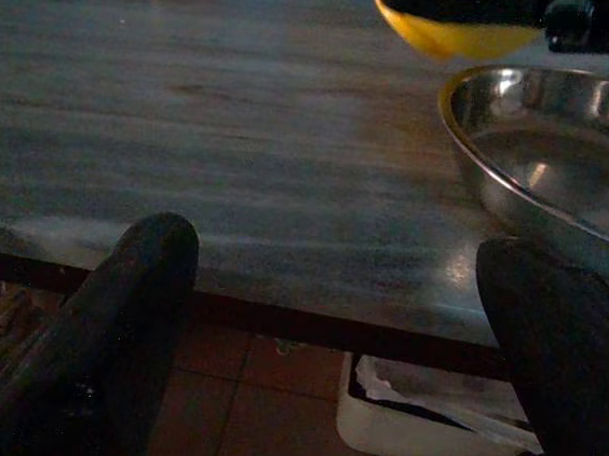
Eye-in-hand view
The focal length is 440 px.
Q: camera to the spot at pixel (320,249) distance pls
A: 13.9 cm
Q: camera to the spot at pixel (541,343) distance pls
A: 7.3 cm
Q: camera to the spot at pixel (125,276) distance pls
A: 7.1 cm
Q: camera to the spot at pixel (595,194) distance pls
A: 18.3 cm
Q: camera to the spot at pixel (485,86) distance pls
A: 20.1 cm
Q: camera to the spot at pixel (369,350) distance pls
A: 14.2 cm
